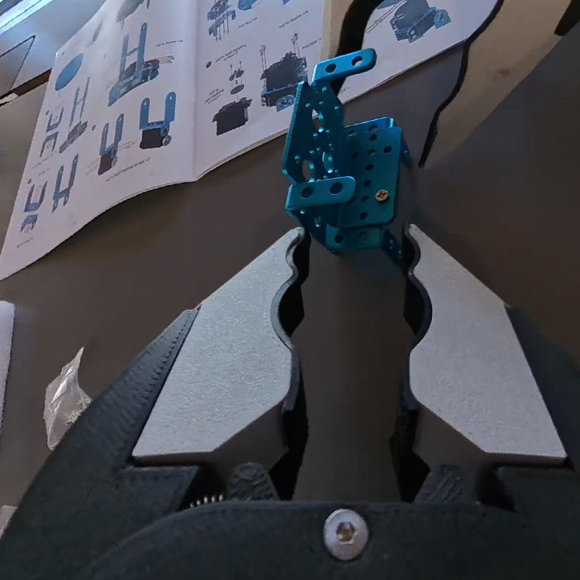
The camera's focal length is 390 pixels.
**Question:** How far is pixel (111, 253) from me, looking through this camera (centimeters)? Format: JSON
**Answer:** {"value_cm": 27.3}

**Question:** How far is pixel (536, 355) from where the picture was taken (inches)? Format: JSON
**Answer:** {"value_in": 2.9}

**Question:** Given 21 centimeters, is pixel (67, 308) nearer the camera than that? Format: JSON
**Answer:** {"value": false}

